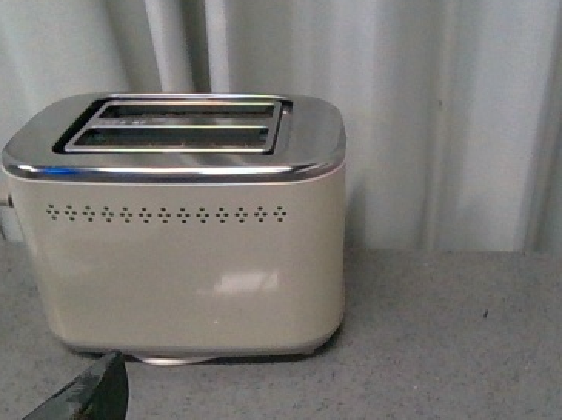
> To center the gripper on the toaster, go left or right?
left
> Report the depth value at the toaster. (in cm) Digits only.
43.1
